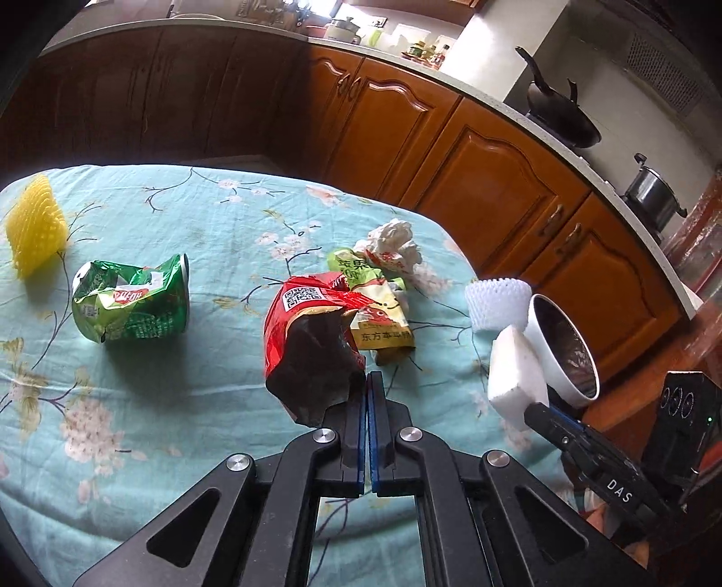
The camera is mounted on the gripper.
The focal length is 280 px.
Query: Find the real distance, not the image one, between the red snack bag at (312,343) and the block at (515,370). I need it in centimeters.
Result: 15.2 centimetres
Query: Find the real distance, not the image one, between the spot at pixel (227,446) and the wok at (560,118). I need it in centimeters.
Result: 109.3 centimetres
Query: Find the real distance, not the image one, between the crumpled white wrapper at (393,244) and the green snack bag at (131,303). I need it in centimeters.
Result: 24.0 centimetres
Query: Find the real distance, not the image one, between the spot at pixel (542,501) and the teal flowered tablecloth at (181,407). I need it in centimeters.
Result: 18.9 centimetres
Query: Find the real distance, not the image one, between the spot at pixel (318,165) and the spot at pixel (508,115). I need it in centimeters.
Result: 81.7 centimetres
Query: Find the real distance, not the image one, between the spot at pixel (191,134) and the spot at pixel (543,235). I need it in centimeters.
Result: 147.4 centimetres
